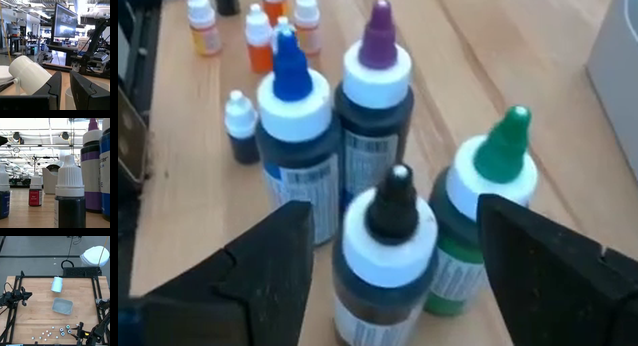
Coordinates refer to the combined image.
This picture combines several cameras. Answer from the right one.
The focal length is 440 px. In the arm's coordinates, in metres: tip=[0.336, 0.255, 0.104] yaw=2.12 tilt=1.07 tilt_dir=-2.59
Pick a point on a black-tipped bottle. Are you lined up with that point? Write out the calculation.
Black-tipped bottle: pixel (381, 255)
Where the gripper would land if it went straight down: (397, 214)
Offset right in the picture ≈ -0.003 m
Offset up in the picture ≈ -0.004 m
Picture right, in the arm's axes = (cos(yaw), sin(yaw)) = (cos(2.12), sin(2.12)) = (-0.522, 0.853)
Picture up, in the arm's axes = (-sin(yaw), cos(yaw)) = (-0.853, -0.522)
Move = offset right · picture right + offset up · picture up = -0.003 · (-0.522, 0.853) + (-0.004) · (-0.853, -0.522) = (0.005, 0.000) m
Goal = tip + move = (0.336, 0.255) + (0.005, 0.000) = (0.341, 0.255) m
Distance to move = √(0.005² + 0.000²) = 0.005 m
Lined up (within 0.02 m)? 0.005 < 0.02, so yes
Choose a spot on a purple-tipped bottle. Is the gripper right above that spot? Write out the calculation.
Purple-tipped bottle: pixel (374, 93)
Where the gripper would land if it went straight down: (397, 214)
Offset right in the picture ≈ -0.003 m
Offset up in the picture ≈ 0.065 m
Picture right, in the arm's axes = (cos(yaw), sin(yaw)) = (cos(2.12), sin(2.12)) = (-0.522, 0.853)
Picture up, in the arm's axes = (-sin(yaw), cos(yaw)) = (-0.853, -0.522)
Move = offset right · picture right + offset up · picture up = -0.003 · (-0.522, 0.853) + 0.065 · (-0.853, -0.522) = (-0.054, -0.036) m
Goal = tip + move = (0.336, 0.255) + (-0.054, -0.036) = (0.282, 0.219) m
Distance to move = √((-0.054)² + (-0.036)²) = 0.065 m
Lined up (within 0.02 m)? 0.065 ≥ 0.02, so no
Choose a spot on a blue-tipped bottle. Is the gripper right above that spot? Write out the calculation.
Blue-tipped bottle: pixel (293, 133)
Where the gripper would land if it went straight down: (397, 214)
Offset right in the picture ≈ -0.034 m
Offset up in the picture ≈ 0.048 m
Picture right, in the arm's axes = (cos(yaw), sin(yaw)) = (cos(2.12), sin(2.12)) = (-0.522, 0.853)
Picture up, in the arm's axes = (-sin(yaw), cos(yaw)) = (-0.853, -0.522)
Move = offset right · picture right + offset up · picture up = -0.034 · (-0.522, 0.853) + 0.048 · (-0.853, -0.522) = (-0.023, -0.054) m
Goal = tip + move = (0.336, 0.255) + (-0.023, -0.054) = (0.313, 0.201) m
Distance to move = √((-0.023)² + (-0.054)²) = 0.059 m
Lined up (within 0.02 m)? 0.059 ≥ 0.02, so no
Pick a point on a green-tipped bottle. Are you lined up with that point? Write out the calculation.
Green-tipped bottle: pixel (505, 152)
Where the gripper would land if it went straight down: (397, 214)
Offset right in the picture ≈ 0.035 m
Offset up in the picture ≈ 0.024 m
Picture right, in the arm's axes = (cos(yaw), sin(yaw)) = (cos(2.12), sin(2.12)) = (-0.522, 0.853)
Picture up, in the arm's axes = (-sin(yaw), cos(yaw)) = (-0.853, -0.522)
Move = offset right · picture right + offset up · picture up = 0.035 · (-0.522, 0.853) + 0.024 · (-0.853, -0.522) = (-0.039, 0.017) m
Goal = tip + move = (0.336, 0.255) + (-0.039, 0.017) = (0.297, 0.272) m
Distance to move = √((-0.039)² + 0.017²) = 0.043 m
Lined up (within 0.02 m)? 0.043 ≥ 0.02, so no
